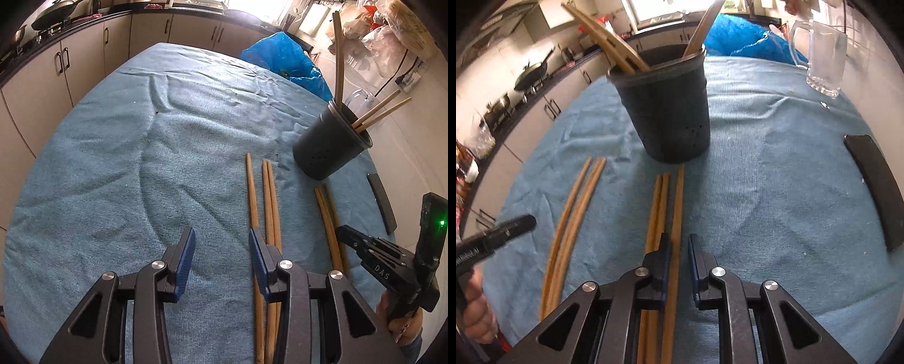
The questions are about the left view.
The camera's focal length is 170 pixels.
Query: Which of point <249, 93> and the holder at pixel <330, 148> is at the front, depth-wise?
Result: The holder at pixel <330, 148>.
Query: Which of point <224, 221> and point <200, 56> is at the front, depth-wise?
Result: Point <224, 221>.
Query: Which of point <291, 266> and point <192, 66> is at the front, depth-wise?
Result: Point <291, 266>.
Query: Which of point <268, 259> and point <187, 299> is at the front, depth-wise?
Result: Point <268, 259>.
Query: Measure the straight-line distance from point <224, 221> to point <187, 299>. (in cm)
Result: ~7.8 cm.
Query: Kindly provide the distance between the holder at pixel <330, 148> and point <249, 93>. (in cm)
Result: ~19.1 cm.
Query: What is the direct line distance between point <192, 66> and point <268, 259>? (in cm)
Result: ~36.5 cm.
